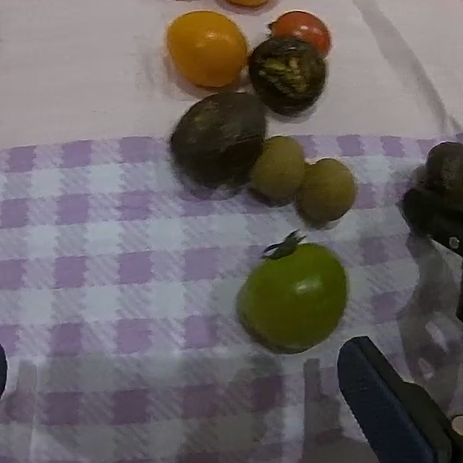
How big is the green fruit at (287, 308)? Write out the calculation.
Physical span ≈ 3.8 cm
Edges: (264, 344), (327, 249)
Apparent span = sqrt((327 - 264)^2 + (344 - 249)^2) = 114 px
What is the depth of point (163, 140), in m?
0.176
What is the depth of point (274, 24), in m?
0.182
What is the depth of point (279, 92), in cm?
17.1
